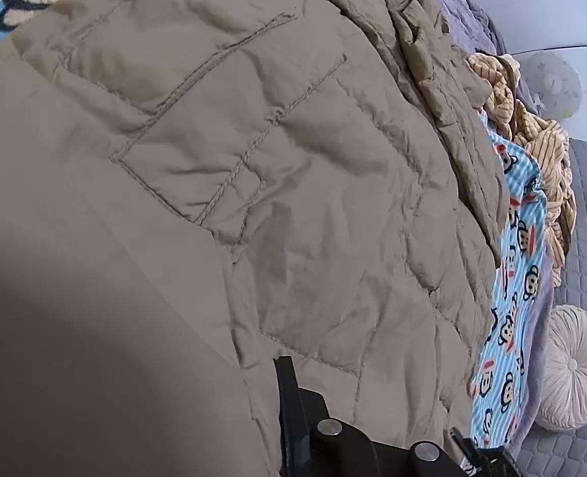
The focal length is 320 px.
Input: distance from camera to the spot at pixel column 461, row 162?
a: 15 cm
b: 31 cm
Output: b: 31 cm
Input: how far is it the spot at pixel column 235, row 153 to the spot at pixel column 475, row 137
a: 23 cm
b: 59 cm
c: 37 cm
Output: c: 37 cm
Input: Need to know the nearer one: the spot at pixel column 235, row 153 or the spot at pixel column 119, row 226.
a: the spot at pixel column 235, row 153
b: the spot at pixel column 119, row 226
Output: b: the spot at pixel column 119, row 226
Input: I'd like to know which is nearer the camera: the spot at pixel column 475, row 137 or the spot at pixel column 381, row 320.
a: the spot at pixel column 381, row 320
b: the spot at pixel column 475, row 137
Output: a: the spot at pixel column 381, row 320
